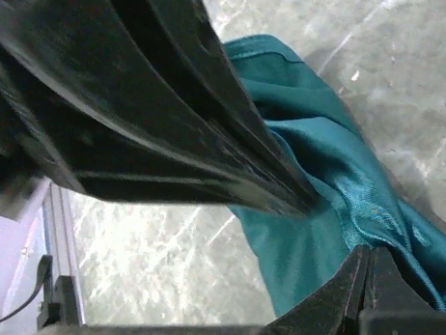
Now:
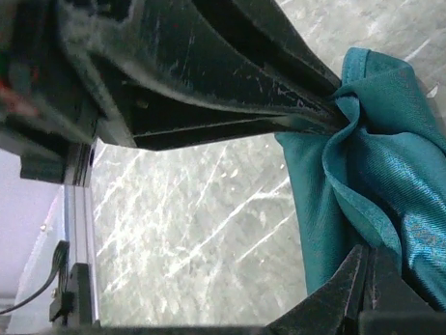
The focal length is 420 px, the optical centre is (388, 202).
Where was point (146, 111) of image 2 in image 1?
moved
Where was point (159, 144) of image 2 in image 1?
moved
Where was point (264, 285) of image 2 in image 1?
[232, 259]
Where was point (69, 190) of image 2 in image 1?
[47, 210]
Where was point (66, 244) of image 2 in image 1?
[48, 258]
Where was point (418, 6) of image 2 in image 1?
[341, 7]
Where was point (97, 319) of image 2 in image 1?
[84, 323]
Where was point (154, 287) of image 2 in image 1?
[136, 282]
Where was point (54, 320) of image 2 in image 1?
[42, 329]
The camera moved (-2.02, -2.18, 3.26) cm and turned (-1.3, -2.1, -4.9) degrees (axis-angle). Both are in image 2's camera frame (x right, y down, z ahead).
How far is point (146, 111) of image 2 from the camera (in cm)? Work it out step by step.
Same point in image 1: it moved, so can't triangulate
Depth ≈ 13.0 cm
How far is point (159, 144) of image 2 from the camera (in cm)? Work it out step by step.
Same point in image 1: it moved, so can't triangulate
Depth ≈ 14.4 cm
